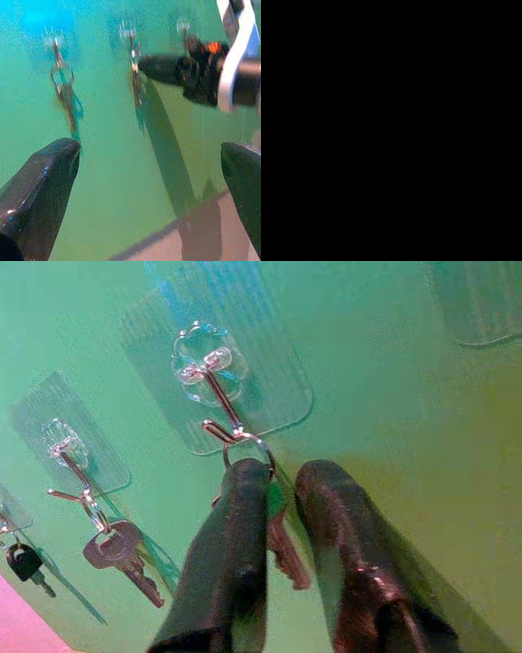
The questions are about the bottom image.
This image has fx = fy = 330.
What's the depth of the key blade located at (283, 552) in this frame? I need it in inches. 4.9 in
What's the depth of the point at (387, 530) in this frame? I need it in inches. 2.9 in
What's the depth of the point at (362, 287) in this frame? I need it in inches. 3.1 in
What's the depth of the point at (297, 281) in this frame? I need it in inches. 3.3 in
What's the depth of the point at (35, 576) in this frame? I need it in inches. 9.0 in
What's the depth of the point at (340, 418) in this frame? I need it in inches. 3.8 in
